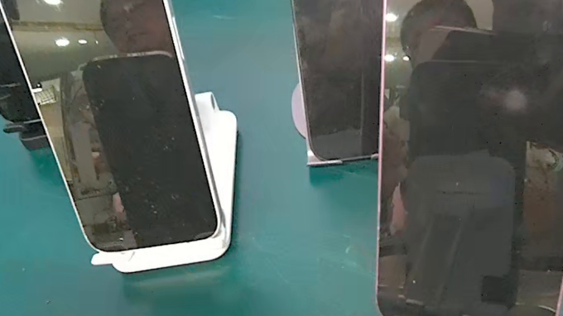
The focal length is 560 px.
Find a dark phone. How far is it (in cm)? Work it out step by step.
Position in the image: (143, 114)
Edges: (127, 54), (177, 242)
Span in pixels = sqrt((177 - 127)^2 + (242 - 54)^2) = 195 px
Physical span ≈ 8.8 cm
Depth = focal length * physical span / span in pixels = 560 * 8.8 / 195 = 25.3 cm
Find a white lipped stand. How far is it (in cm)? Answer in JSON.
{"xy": [143, 262], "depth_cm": 29.3}
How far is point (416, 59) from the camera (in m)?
0.191
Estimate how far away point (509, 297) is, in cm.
21.6
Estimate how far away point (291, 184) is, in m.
0.326
